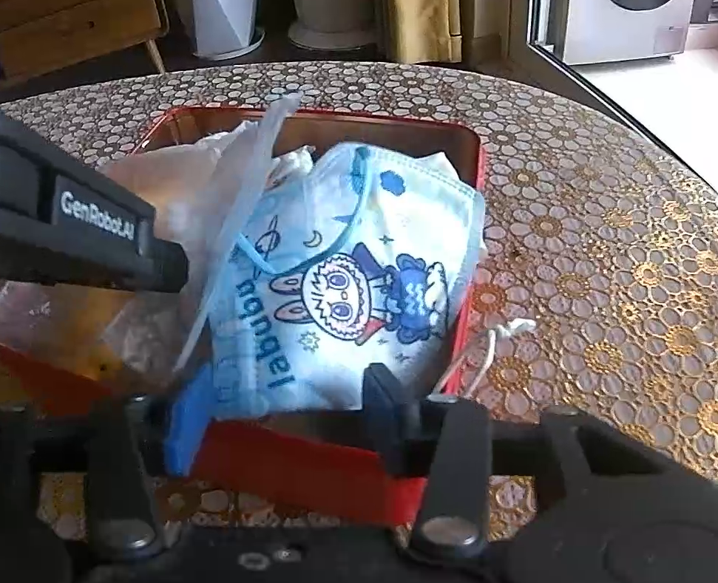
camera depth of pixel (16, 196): 3.3 inches
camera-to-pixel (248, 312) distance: 6.4 inches
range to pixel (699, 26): 60.6 inches
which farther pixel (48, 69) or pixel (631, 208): pixel (48, 69)
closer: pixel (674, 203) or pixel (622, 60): pixel (674, 203)
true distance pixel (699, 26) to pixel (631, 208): 73.2 inches
